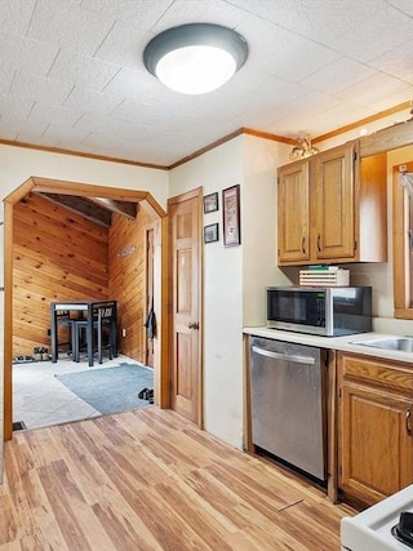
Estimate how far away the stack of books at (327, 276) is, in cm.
270.1
